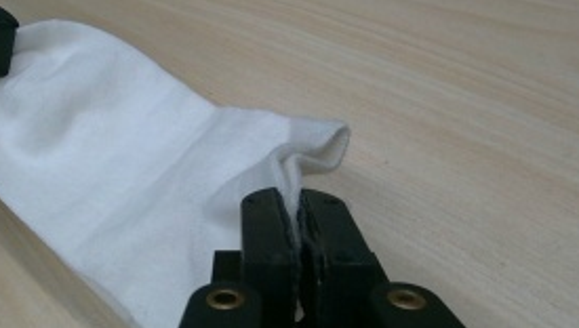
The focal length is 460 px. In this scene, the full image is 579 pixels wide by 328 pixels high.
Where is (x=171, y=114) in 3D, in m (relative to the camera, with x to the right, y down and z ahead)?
(-0.048, -0.020, 0.184)

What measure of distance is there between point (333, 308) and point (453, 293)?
0.310 ft

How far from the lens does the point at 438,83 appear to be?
0.20 m

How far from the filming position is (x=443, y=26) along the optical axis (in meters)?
0.22

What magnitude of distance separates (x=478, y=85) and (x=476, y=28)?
1.34 inches

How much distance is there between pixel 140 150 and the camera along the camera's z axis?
175 millimetres

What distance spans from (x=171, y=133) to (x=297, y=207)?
91 millimetres

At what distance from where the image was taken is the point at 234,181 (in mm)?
138

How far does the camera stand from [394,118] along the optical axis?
0.20 meters

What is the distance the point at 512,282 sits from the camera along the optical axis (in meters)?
0.15

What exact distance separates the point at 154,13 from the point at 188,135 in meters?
0.12

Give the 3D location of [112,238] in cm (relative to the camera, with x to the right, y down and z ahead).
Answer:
(-6.1, 2.6, 15.2)

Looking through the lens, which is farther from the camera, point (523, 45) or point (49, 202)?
point (523, 45)

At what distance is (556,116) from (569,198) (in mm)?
36

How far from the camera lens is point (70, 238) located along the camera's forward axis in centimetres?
15.7

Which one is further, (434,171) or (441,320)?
(434,171)

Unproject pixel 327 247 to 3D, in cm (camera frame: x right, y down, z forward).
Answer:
(0.6, 1.4, 7.8)

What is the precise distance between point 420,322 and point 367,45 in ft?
0.58

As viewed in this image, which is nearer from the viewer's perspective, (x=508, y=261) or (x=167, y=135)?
(x=508, y=261)

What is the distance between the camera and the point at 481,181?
175 millimetres

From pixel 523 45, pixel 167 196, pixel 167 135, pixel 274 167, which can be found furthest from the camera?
pixel 523 45

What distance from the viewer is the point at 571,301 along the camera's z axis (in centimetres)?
14.8

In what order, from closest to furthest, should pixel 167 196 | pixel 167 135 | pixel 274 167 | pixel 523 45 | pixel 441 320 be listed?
1. pixel 441 320
2. pixel 274 167
3. pixel 167 196
4. pixel 167 135
5. pixel 523 45
